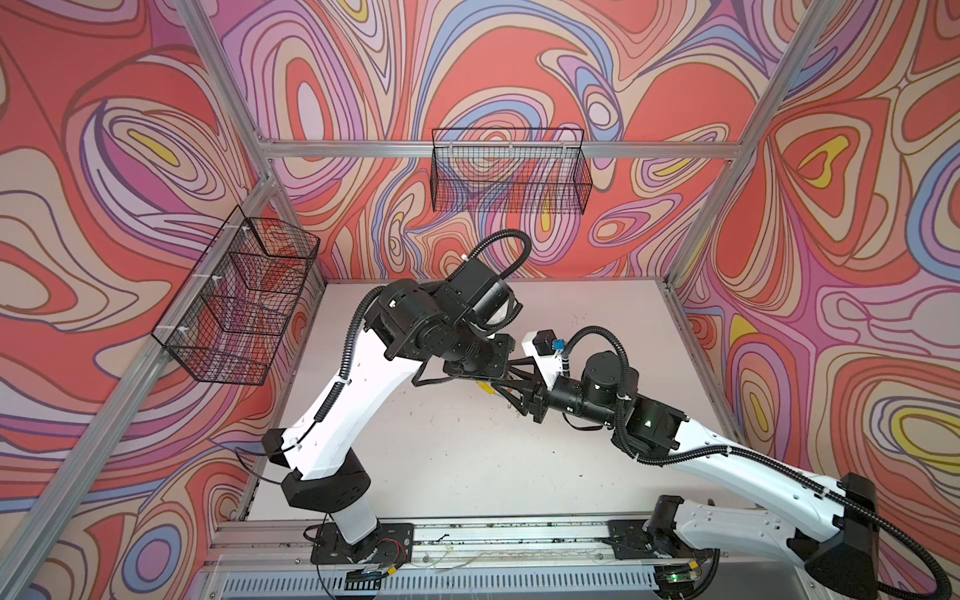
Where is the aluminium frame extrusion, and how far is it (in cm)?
(256, 128), 87.7 cm
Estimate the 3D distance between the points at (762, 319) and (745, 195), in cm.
33.2
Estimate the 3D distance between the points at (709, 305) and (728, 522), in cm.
69.4
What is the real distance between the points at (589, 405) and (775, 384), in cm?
57.2
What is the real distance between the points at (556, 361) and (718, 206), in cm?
83.4
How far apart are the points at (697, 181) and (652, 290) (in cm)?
36.7
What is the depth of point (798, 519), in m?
0.431
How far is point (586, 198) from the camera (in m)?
0.844
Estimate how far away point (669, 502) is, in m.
0.677
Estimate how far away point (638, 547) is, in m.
0.738
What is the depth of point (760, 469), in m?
0.455
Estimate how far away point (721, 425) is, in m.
0.941
